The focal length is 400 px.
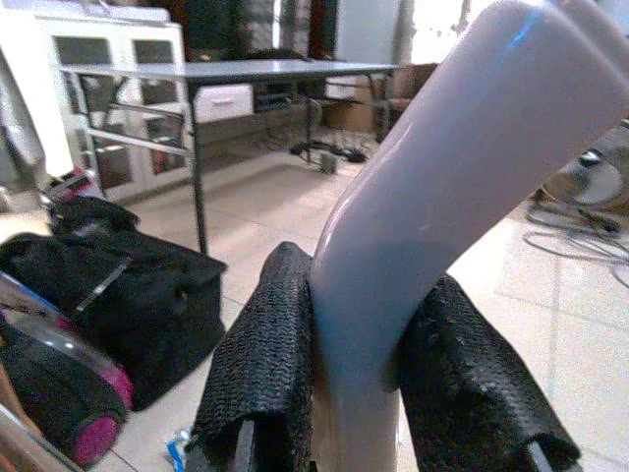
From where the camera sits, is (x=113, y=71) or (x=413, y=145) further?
(x=113, y=71)

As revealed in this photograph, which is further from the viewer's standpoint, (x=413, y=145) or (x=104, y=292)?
(x=104, y=292)

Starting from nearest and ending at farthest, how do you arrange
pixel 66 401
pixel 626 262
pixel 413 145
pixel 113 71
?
pixel 413 145 → pixel 66 401 → pixel 113 71 → pixel 626 262

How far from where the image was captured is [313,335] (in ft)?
0.26

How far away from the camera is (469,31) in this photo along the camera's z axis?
64mm

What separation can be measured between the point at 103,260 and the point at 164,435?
15.29 inches

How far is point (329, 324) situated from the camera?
7.5cm

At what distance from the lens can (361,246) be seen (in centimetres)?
6.8

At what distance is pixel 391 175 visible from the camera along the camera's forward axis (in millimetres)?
66

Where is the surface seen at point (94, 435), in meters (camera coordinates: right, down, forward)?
(-0.410, 0.375, 0.743)

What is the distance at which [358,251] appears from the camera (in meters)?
0.07

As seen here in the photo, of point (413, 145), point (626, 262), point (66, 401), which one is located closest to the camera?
point (413, 145)

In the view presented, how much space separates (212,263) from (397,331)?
0.99 m

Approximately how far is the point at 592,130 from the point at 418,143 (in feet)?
0.09

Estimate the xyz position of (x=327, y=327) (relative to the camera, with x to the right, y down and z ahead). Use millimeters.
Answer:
(3, 18, 75)

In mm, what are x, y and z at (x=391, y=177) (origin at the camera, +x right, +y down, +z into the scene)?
(13, -9, 66)

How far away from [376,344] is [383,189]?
2.8 centimetres

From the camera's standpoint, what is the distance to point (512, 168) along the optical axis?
6.2 centimetres

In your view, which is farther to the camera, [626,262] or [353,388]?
[626,262]

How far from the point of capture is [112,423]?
776 mm

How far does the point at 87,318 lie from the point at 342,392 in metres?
0.81

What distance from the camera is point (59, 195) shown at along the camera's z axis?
1.21 m

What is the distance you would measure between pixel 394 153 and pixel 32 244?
38.20 inches
